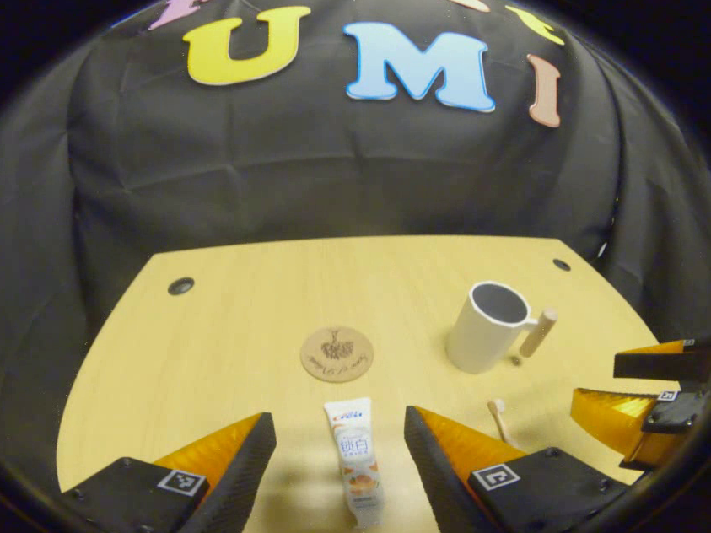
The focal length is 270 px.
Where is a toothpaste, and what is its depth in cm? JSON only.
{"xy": [349, 413], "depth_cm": 27.0}
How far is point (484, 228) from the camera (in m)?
0.797
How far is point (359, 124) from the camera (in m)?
0.577
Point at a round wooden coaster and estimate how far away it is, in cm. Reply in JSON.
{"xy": [338, 350], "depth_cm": 37.4}
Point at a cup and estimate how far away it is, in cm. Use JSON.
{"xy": [469, 343], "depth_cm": 30.0}
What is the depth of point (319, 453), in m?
0.253
